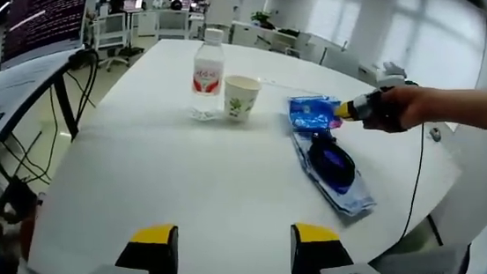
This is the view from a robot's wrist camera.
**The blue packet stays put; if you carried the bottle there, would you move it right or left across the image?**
right

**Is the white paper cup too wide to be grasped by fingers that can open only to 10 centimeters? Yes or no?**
no

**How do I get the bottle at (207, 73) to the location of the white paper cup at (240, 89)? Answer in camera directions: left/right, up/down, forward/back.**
right: 5.8 centimeters, down: 2.1 centimeters, forward: 3.0 centimeters

